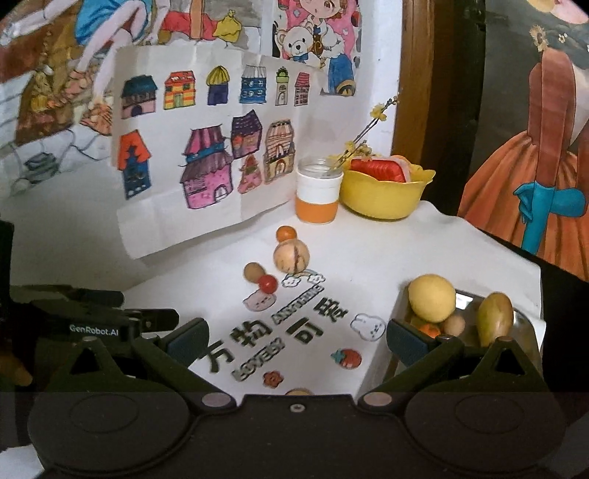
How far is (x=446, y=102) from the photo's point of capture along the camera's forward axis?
0.607 meters

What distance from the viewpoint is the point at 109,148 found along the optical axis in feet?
0.781

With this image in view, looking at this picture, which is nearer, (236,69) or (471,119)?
(236,69)

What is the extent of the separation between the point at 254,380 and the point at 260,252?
0.709 ft

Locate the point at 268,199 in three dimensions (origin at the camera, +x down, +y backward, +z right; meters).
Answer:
(-0.092, -0.459, -0.050)

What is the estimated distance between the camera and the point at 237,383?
0.234 metres

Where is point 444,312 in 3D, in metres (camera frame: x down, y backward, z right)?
(0.066, -0.280, 0.169)

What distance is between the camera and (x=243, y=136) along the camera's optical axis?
35.6 cm

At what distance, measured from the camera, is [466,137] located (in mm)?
640

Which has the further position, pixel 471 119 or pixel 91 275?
pixel 471 119

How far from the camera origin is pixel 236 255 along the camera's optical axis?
0.407 m

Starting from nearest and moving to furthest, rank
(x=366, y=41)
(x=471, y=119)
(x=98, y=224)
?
1. (x=98, y=224)
2. (x=366, y=41)
3. (x=471, y=119)

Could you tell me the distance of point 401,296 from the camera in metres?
0.348

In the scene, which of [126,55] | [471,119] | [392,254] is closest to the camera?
[126,55]

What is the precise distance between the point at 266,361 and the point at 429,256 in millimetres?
325

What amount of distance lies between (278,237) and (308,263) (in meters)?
0.070

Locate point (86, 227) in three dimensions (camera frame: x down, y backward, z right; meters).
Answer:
(-0.032, -0.252, -0.249)

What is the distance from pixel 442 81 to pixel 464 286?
0.532 meters

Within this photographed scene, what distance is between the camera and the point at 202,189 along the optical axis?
0.354 m

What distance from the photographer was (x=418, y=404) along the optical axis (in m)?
0.050

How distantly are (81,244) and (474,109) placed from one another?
0.925 m

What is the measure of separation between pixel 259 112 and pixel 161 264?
259 millimetres
